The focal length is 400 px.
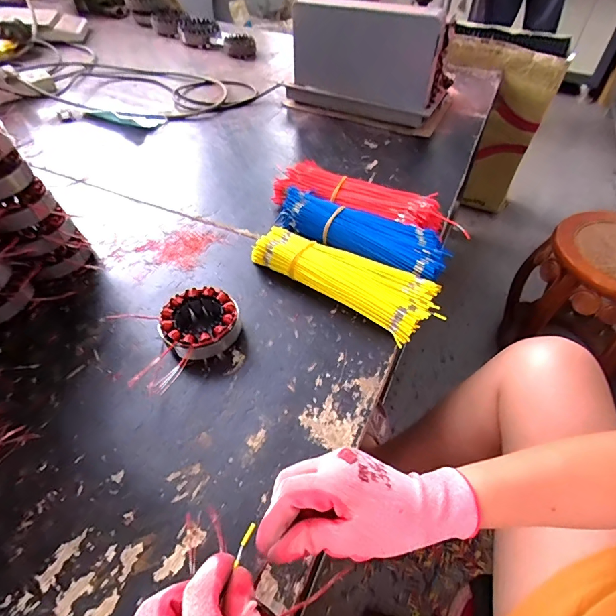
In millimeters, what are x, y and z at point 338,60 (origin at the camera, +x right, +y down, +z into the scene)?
(62, -492, 797)

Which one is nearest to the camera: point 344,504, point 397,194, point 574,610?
point 344,504

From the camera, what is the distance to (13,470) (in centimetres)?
38.9

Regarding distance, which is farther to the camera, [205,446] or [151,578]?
[205,446]

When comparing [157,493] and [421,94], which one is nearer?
[157,493]

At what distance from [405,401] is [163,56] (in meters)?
1.111

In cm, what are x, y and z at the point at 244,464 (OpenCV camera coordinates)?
(-6.0, 14.9, 38.4)

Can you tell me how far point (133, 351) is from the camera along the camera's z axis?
1.568ft

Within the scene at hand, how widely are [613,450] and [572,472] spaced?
44 millimetres

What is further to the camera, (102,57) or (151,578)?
(102,57)

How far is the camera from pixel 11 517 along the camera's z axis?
1.189 ft

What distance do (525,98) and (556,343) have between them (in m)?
0.956

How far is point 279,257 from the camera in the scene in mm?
524

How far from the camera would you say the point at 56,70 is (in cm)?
98.4

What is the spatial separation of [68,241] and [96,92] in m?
0.599

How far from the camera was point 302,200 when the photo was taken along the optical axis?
1.907 ft

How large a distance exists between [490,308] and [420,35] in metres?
0.781

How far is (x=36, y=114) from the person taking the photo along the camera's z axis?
2.836 ft

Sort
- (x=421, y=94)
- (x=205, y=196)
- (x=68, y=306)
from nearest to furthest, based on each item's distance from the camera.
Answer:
(x=68, y=306), (x=205, y=196), (x=421, y=94)

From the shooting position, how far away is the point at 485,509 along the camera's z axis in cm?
30.6

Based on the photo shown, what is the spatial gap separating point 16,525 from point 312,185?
21.00 inches

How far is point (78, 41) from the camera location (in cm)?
112.6

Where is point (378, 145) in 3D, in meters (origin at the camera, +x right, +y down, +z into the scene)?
(0.142, -0.324, 0.792)
